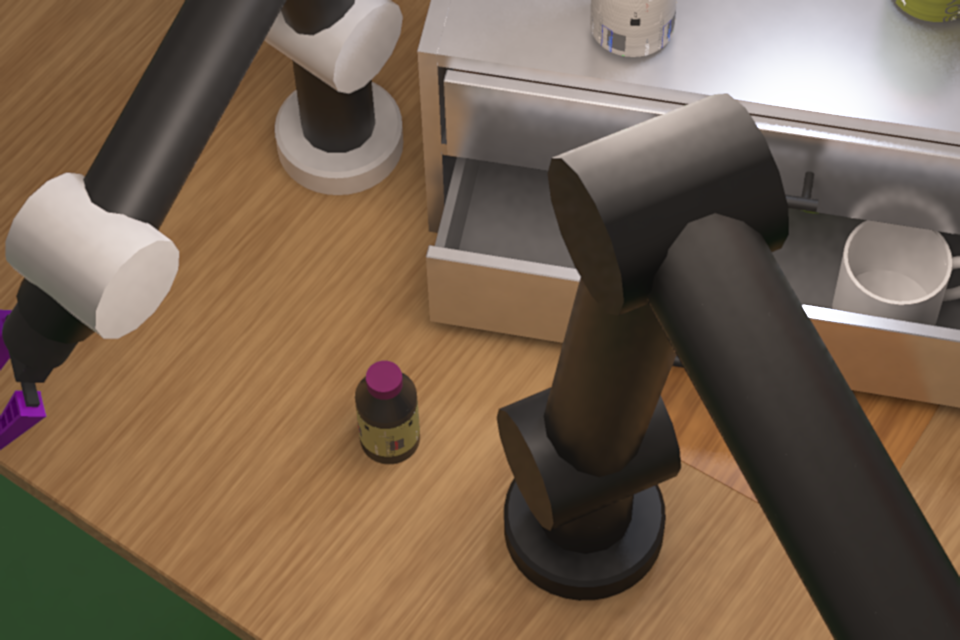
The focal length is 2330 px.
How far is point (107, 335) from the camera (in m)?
1.767
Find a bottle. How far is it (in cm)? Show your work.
Pixel: (387, 414)
Opposite edges: (357, 416), (417, 408)
Apparent size = sqrt((417 - 357)^2 + (416 - 408)^2) = 61 px
Actual size: about 5.0 cm
Depth = focal length * actual size / apparent size = 2330 * 5.0 / 61 = 191.0 cm
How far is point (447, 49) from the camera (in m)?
1.901
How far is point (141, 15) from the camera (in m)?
2.264
